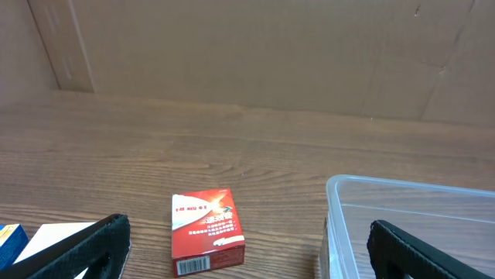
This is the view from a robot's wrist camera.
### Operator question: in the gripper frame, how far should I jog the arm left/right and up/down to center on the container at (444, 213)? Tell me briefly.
Shift 0.192 m to the right and 0.099 m down.

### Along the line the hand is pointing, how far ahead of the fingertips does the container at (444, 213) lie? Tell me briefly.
The container is 0.117 m ahead.

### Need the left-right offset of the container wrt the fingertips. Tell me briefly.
From here, 0.192 m to the right.

